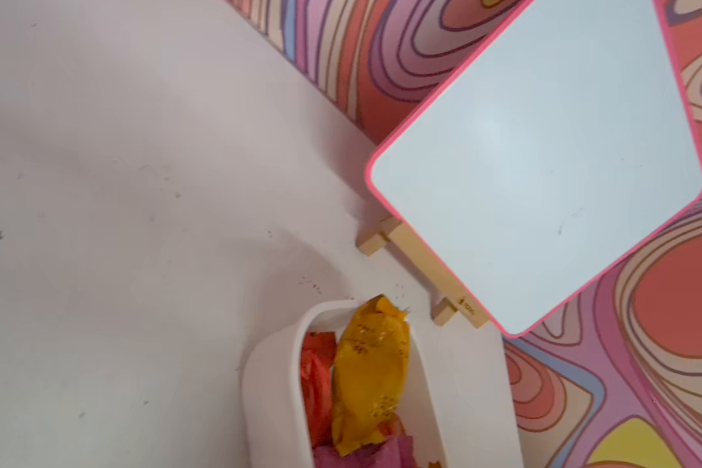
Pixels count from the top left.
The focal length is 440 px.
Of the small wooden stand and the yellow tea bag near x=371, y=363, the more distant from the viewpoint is the small wooden stand.
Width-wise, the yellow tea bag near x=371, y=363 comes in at 5.1 cm.
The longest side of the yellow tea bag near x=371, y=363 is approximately 10.1 cm.
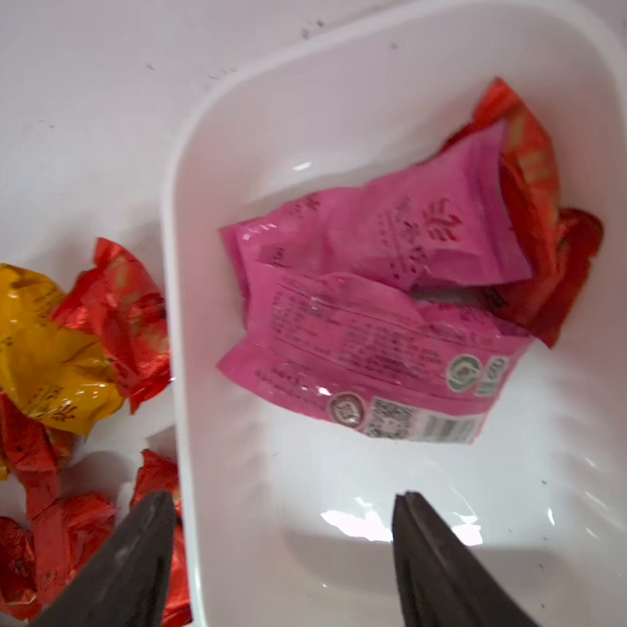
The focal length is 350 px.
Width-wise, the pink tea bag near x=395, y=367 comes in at 5.5 cm.
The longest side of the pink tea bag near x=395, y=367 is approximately 10.5 cm.
